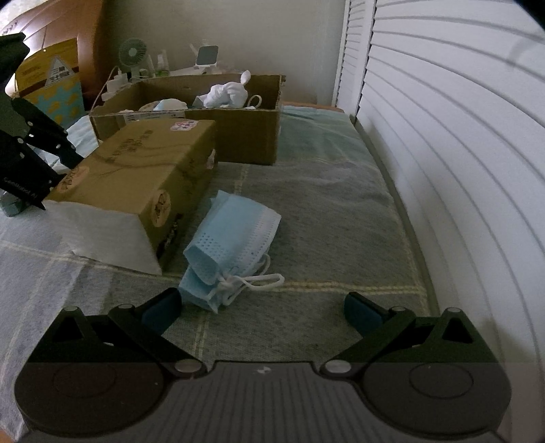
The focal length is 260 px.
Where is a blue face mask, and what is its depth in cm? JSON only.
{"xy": [226, 254], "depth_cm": 13.6}
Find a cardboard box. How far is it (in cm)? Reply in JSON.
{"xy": [122, 210], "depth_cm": 12.3}
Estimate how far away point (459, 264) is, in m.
0.139
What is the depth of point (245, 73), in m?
0.295
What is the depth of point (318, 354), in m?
0.128
